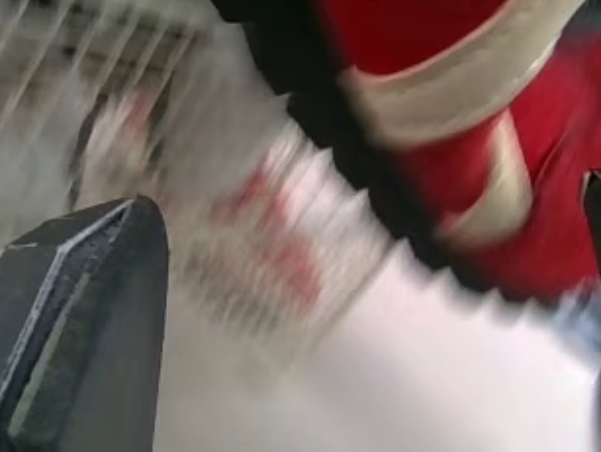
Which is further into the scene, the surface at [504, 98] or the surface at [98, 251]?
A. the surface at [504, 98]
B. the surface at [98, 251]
A. the surface at [504, 98]
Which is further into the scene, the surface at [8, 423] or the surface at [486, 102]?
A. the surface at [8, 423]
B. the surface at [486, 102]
B. the surface at [486, 102]
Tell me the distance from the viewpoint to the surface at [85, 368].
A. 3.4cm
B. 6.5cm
B. 6.5cm
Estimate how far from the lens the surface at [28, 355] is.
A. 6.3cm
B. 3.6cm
A. 6.3cm
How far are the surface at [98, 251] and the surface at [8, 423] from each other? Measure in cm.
2.1cm
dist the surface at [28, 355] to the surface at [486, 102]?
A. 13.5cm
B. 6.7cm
B. 6.7cm
